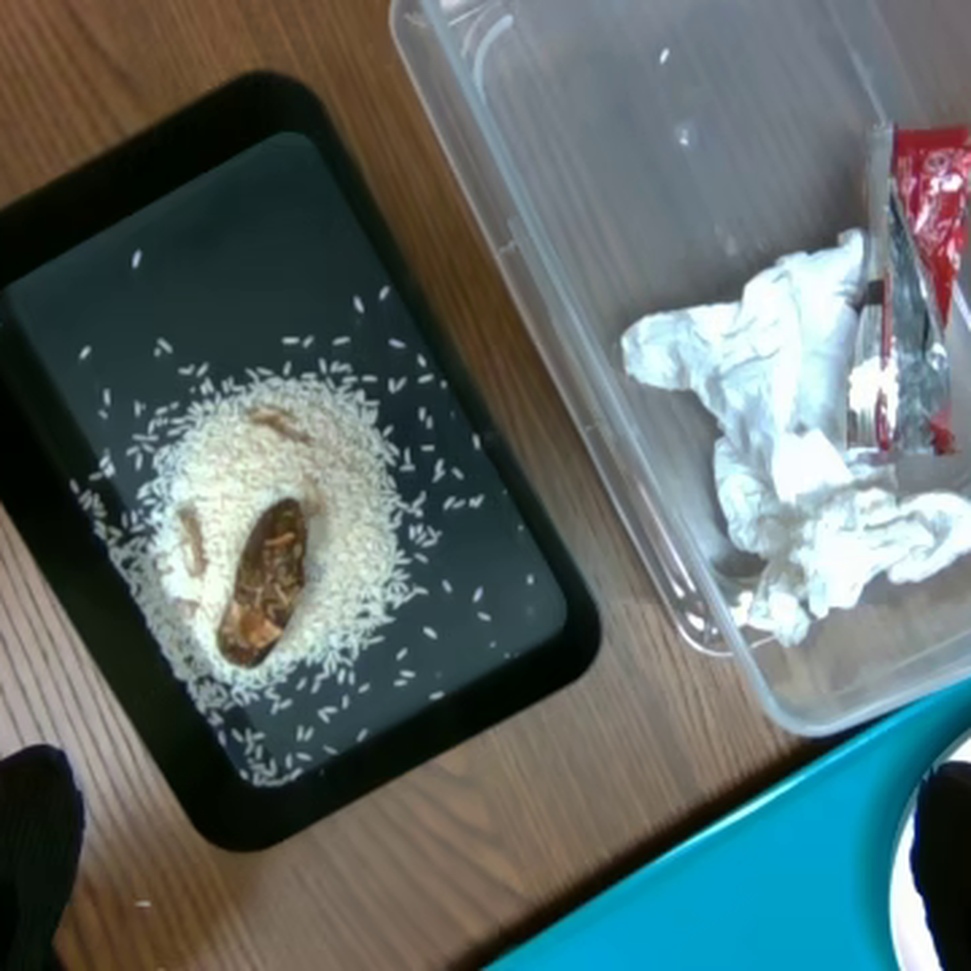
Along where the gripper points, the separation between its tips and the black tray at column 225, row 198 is 313 millimeters.
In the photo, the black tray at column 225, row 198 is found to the left of the gripper.
